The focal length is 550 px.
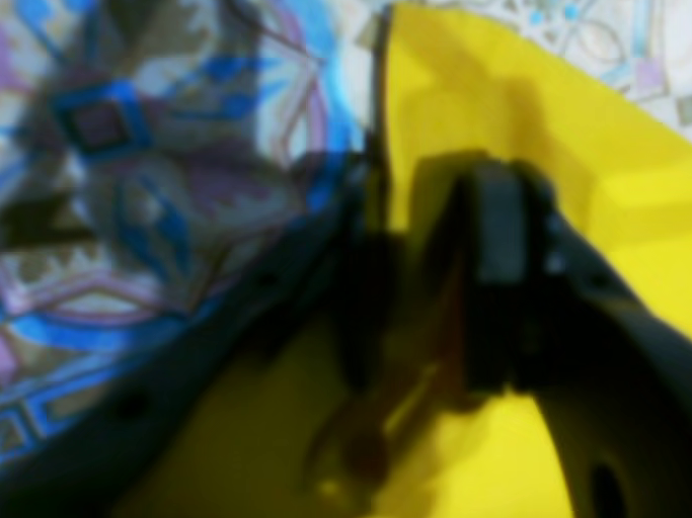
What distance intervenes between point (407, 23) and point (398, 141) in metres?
0.025

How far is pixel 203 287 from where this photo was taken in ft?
0.368

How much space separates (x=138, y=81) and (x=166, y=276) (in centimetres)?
3.6

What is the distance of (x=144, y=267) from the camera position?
11.1 centimetres

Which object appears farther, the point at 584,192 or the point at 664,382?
the point at 584,192

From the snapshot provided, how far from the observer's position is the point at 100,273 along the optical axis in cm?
11.1

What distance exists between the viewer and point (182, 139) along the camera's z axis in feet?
0.347

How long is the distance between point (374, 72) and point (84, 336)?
0.242 feet

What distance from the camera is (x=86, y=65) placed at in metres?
0.102

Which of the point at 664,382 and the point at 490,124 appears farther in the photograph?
the point at 490,124

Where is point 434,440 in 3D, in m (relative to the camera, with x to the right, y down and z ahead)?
(0.019, 0.038, 0.117)

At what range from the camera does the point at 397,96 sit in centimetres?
10.2

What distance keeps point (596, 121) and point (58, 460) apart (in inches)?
4.06

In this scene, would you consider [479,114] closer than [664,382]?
No

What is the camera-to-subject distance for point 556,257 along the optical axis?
0.277 ft

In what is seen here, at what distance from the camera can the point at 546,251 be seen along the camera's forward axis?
0.086 meters

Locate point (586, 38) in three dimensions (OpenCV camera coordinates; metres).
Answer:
(0.050, -0.046, 0.106)

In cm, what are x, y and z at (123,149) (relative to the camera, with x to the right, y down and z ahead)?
(-3.9, -2.0, 10.6)

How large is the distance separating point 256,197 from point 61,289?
0.127 feet

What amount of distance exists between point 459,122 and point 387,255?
0.028 metres

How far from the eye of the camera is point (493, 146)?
10.1 centimetres
